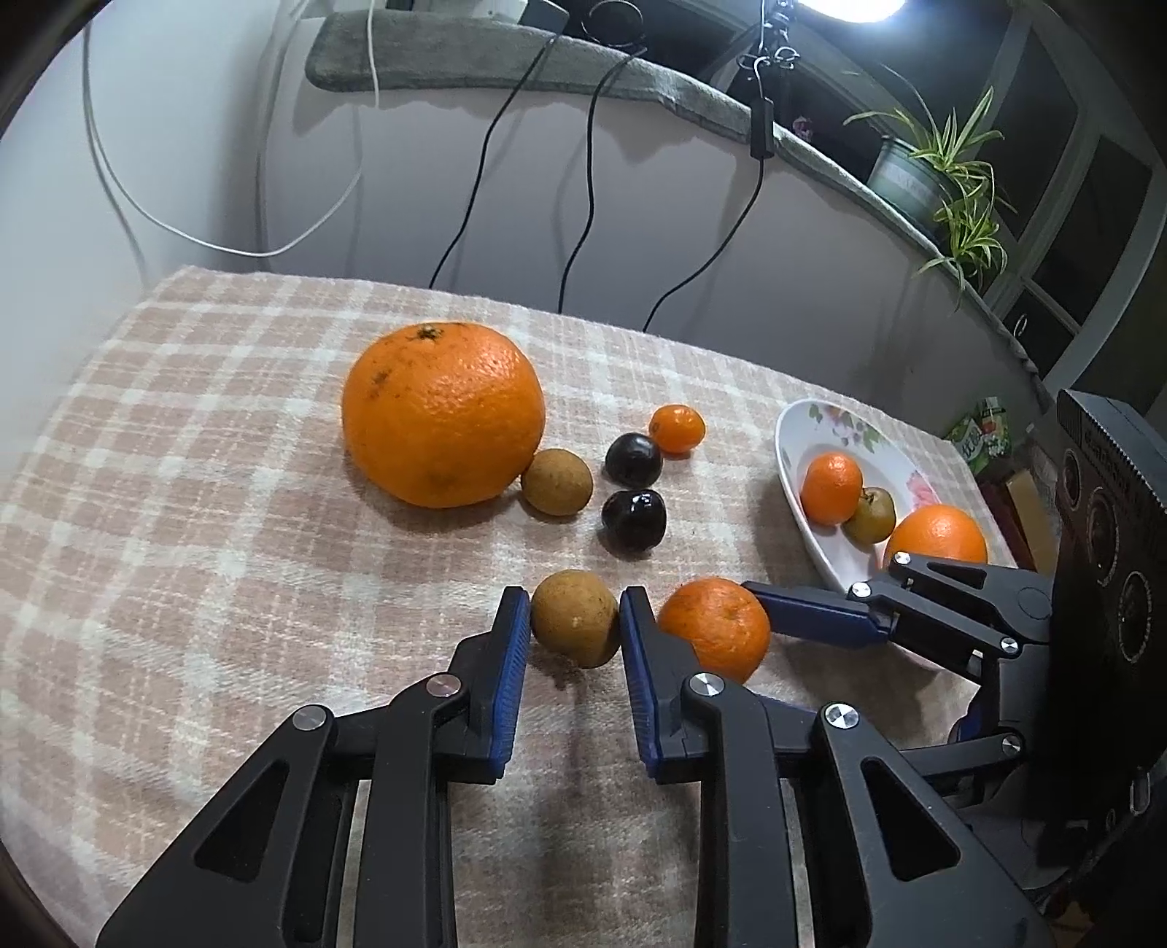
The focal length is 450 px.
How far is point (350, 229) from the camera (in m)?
0.351
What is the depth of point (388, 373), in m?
0.128
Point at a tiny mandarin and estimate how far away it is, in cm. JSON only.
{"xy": [832, 485], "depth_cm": 19.9}
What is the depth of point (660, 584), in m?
0.171
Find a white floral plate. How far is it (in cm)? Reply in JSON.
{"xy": [812, 426], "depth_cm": 24.3}
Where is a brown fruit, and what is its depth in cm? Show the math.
Location: (573, 607)
Edge pixels: (575, 569), (575, 662)
Size in the image = 662 − 569 = 93 px
Real size ≈ 2.7 cm
Distance = focal length × real size ÷ size in the image = 450 × 2.7 ÷ 93 = 13.1 cm
